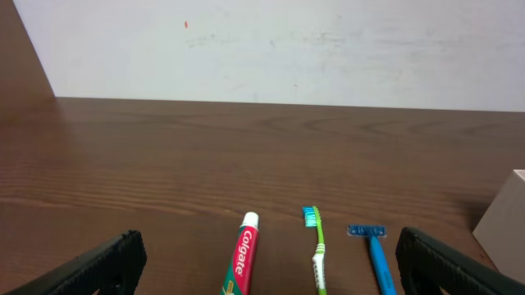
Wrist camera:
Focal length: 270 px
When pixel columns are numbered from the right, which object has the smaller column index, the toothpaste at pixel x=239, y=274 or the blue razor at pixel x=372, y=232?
The blue razor

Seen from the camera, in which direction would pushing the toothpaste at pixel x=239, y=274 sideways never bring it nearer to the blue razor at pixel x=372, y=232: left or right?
Left

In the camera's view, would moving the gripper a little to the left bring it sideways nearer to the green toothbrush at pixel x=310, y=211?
No

